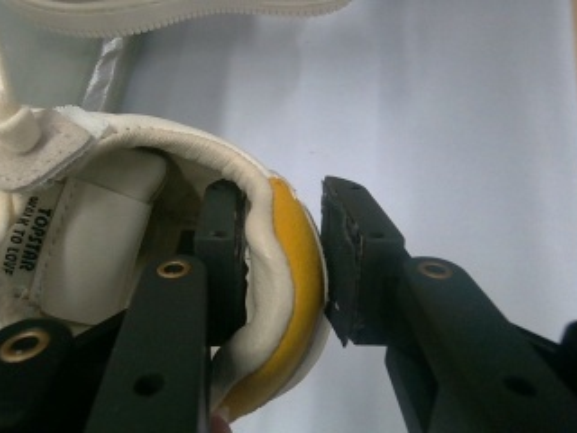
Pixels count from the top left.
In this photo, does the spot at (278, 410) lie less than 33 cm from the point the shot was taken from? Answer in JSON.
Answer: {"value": true}
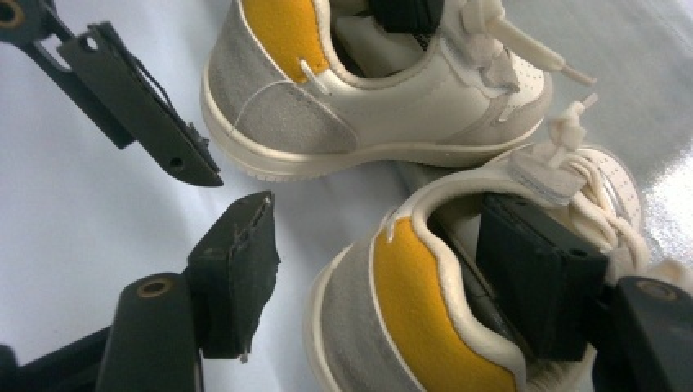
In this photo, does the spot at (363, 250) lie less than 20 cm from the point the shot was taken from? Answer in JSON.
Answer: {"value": true}
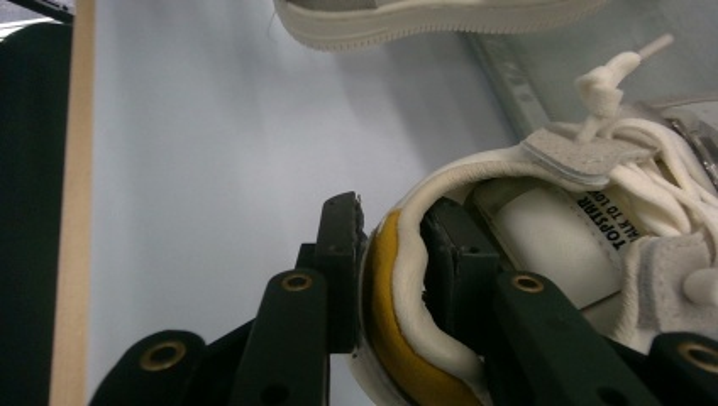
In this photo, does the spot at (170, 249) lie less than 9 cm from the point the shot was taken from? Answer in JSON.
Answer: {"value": false}
